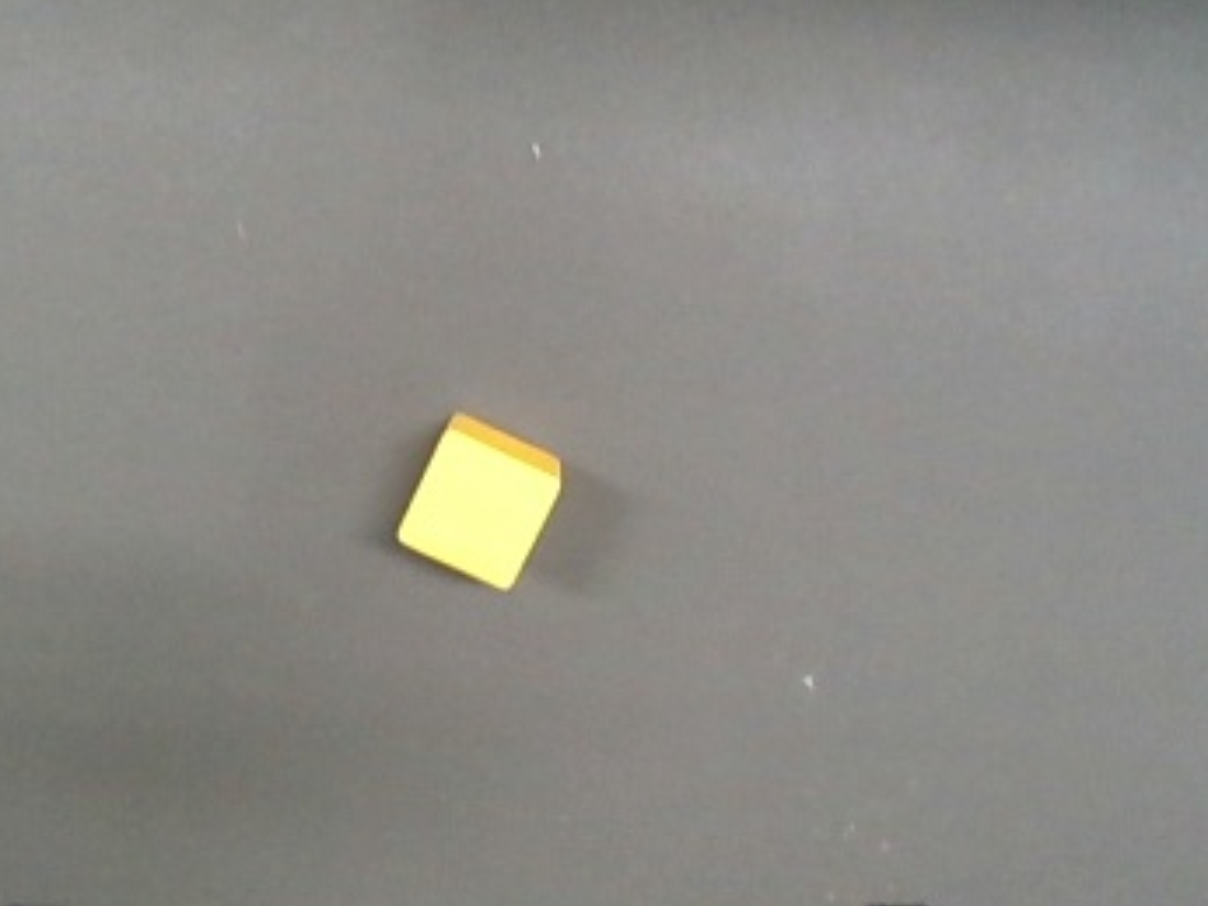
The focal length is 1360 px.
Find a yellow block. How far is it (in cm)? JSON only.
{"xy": [488, 491], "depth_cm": 53.3}
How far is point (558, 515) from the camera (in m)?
0.587
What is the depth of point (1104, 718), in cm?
59.9
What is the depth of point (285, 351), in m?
0.576
